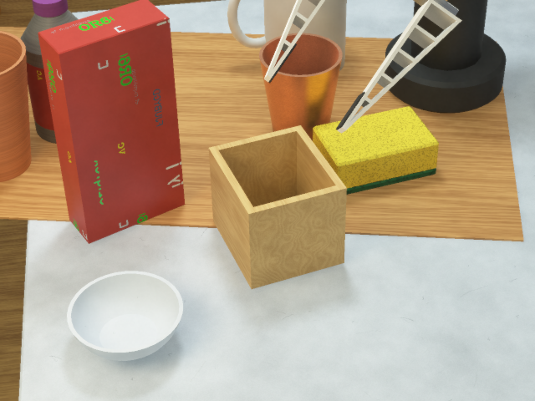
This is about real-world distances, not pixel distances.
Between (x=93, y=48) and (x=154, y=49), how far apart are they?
0.173 ft

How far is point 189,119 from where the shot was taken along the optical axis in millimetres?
1066

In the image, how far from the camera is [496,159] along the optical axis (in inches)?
39.69

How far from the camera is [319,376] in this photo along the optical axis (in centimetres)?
81.3

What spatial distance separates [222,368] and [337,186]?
0.16m

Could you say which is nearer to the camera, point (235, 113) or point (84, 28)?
point (84, 28)

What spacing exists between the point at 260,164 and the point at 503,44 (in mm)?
375

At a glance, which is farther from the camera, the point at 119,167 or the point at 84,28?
the point at 119,167

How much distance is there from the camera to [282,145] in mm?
919

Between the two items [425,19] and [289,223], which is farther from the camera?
[425,19]

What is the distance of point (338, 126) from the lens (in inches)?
25.52

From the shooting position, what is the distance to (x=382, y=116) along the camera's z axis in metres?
1.00

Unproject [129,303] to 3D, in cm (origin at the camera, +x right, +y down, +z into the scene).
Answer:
(-10.7, 8.0, 86.2)

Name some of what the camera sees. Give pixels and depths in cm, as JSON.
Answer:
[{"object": "sponge", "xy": [379, 149], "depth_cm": 96.3}, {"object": "cup", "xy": [302, 91], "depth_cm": 98.2}]

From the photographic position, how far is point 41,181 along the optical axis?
99.5 centimetres

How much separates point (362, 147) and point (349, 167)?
0.082 feet

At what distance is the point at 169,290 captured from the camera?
33.36 inches

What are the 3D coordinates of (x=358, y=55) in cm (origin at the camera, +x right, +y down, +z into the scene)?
(9.3, -14.9, 115.1)
